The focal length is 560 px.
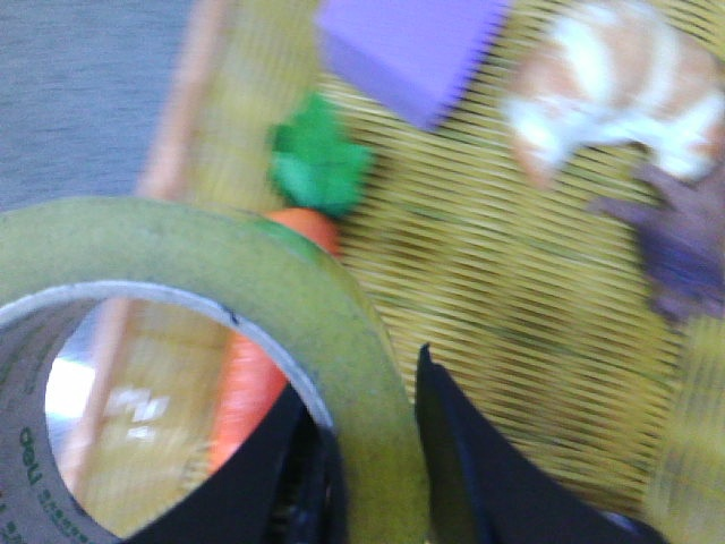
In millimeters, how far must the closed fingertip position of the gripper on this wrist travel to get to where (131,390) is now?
144

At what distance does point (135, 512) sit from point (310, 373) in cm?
18.4

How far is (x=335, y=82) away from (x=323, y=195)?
0.234 ft

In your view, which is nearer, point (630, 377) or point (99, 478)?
point (99, 478)

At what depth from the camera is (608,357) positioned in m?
0.29

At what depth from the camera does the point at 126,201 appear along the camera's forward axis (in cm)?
9.6

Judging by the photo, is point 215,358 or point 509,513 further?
point 215,358

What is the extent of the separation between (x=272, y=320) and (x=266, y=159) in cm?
18.3

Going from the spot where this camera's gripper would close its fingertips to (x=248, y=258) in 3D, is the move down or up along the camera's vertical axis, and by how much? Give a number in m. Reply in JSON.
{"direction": "up", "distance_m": 0.032}

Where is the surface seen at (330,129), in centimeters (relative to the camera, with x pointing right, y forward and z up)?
(-1.2, 24.1, 5.6)

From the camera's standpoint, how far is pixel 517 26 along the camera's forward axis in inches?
11.86

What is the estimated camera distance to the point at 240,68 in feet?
0.81

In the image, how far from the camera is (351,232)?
0.29m

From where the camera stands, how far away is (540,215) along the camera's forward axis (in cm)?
29.8

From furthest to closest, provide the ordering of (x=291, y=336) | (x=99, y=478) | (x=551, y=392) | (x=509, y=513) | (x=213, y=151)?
1. (x=551, y=392)
2. (x=213, y=151)
3. (x=99, y=478)
4. (x=291, y=336)
5. (x=509, y=513)

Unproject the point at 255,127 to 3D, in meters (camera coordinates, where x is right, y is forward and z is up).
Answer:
(-0.048, 0.260, 0.061)

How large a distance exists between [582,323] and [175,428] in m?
0.21

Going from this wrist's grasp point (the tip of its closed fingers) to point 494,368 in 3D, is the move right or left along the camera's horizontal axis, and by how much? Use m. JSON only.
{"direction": "right", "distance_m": 0.067}

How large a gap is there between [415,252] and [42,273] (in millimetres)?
213

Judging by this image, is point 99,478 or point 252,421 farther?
point 252,421

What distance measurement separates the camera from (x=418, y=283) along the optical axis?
0.949 ft

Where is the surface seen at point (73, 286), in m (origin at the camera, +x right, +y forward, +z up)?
(-0.048, 0.095, -0.005)

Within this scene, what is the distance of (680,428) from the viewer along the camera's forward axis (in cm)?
28.0

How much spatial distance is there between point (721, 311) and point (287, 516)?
268 millimetres

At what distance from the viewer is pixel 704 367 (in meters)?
0.28

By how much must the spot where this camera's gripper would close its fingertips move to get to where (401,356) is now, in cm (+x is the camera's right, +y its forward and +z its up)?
(1.9, 16.6, -1.7)

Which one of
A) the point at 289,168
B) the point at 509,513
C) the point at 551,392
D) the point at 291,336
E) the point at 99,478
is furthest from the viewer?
the point at 551,392
